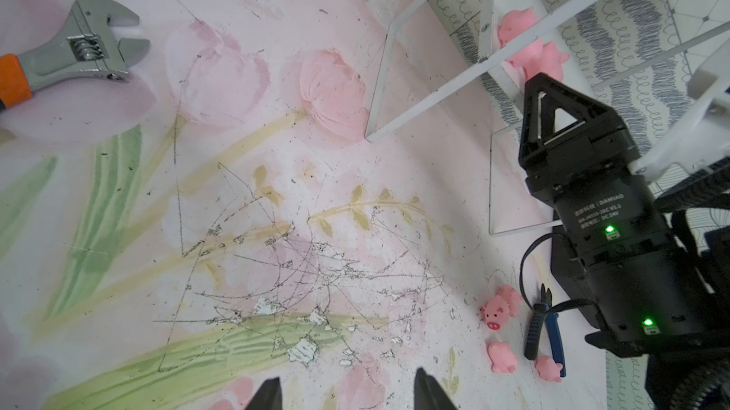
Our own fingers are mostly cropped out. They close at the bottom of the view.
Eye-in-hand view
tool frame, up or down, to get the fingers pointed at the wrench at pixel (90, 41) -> up
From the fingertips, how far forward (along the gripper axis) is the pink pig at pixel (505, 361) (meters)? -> 0.236
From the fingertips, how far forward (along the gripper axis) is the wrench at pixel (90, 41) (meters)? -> 0.182
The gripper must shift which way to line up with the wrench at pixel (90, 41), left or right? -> left
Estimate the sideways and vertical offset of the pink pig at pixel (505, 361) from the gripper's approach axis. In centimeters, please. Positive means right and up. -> 21.8, -26.6
